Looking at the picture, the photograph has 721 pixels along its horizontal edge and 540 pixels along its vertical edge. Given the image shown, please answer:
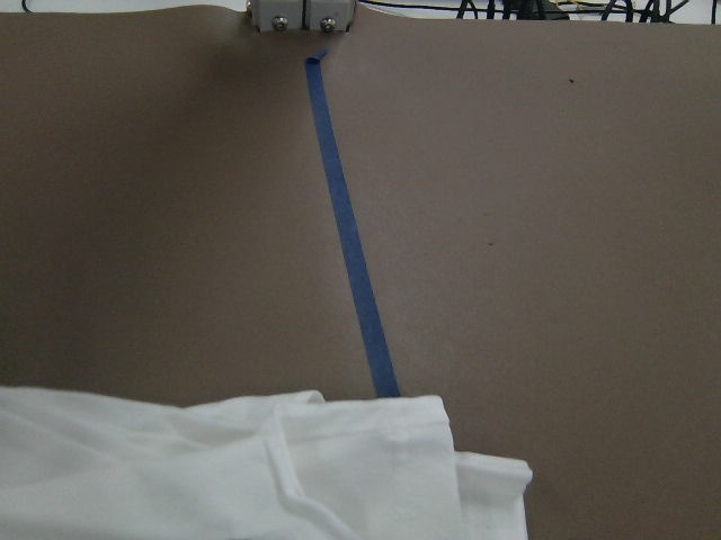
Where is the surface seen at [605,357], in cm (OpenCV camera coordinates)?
(11.3, 4.1, 24.3)

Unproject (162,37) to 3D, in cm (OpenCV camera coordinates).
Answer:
(-13.1, -15.3, 34.4)

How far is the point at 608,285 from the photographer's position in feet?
0.877

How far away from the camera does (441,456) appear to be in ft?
0.665

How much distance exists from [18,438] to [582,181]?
30.8cm

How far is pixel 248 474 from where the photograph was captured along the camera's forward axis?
0.191 meters

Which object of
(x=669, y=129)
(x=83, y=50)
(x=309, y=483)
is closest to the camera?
(x=309, y=483)

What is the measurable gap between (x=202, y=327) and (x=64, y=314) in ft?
0.191

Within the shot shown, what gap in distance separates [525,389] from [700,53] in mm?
360

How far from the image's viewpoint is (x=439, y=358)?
0.761ft

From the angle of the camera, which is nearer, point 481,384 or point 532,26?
point 481,384

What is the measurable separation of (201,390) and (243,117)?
0.170 meters

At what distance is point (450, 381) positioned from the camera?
22.6cm

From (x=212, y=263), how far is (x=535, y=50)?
29.7 centimetres

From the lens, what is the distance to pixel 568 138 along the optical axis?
1.098 feet

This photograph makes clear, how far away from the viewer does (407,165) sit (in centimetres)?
30.2

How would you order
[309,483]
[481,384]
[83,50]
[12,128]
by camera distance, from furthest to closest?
[83,50]
[12,128]
[481,384]
[309,483]

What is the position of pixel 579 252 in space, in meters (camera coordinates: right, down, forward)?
(0.116, -0.008, 0.279)

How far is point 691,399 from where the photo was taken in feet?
0.768

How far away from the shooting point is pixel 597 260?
10.90 inches

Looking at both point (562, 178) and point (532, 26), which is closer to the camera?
point (562, 178)

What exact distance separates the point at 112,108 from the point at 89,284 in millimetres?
122

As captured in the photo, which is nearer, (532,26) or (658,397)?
(658,397)
